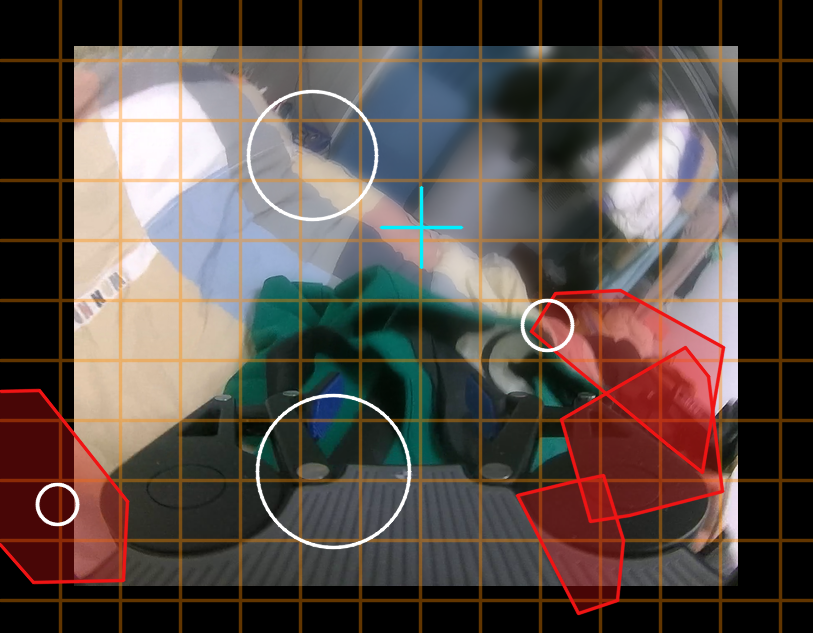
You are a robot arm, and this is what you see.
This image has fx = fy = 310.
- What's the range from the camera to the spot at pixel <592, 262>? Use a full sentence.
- Measured from the camera, the spot at pixel <592, 262> is 71.4 in away.
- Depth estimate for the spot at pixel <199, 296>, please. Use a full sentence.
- The spot at pixel <199, 296> appears at a camera distance of 10.8 in.
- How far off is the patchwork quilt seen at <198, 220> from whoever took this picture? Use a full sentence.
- Looking through the camera, the patchwork quilt seen at <198, 220> is about 12.3 in away.
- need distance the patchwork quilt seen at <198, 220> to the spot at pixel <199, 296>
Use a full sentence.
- A string stretched from the patchwork quilt seen at <198, 220> to the spot at pixel <199, 296> would measure 4.5 in.
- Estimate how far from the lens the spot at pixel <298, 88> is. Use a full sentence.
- The spot at pixel <298, 88> has a depth from the camera of 37.4 in.
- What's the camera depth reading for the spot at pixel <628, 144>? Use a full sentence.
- The camera sees the spot at pixel <628, 144> at a depth of 44.8 in.
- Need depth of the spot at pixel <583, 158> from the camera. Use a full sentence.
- The camera is separated from the spot at pixel <583, 158> by 52.9 in.
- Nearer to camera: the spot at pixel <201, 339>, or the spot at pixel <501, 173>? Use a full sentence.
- Between the spot at pixel <201, 339> and the spot at pixel <501, 173>, the lens is nearest to the spot at pixel <201, 339>.
